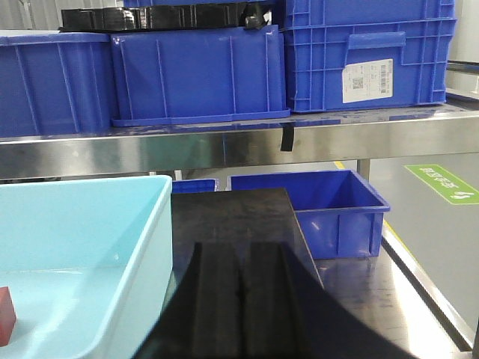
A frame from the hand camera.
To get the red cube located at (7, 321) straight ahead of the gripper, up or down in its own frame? down
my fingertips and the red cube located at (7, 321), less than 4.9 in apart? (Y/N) N
